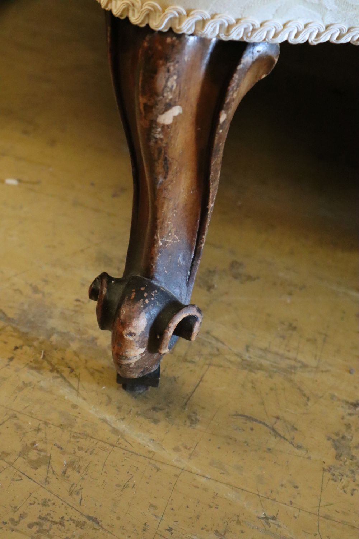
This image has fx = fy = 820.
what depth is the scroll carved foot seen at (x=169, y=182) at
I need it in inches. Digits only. 20.2
